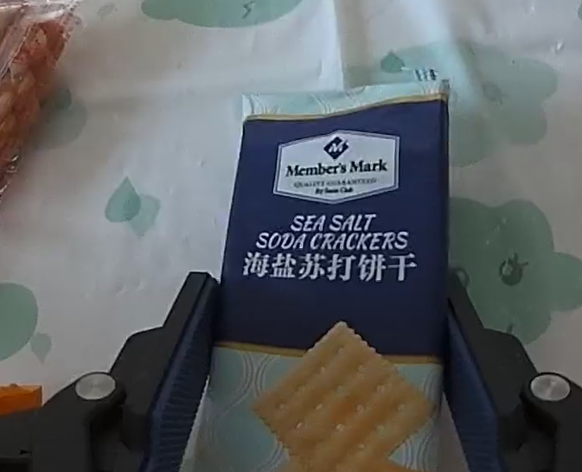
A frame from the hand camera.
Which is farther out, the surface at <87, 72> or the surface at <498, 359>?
The surface at <87, 72>.

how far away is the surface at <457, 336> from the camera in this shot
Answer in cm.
9.7 centimeters.

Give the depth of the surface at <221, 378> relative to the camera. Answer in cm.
10.9 centimeters.

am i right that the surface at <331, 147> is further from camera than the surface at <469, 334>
Yes.

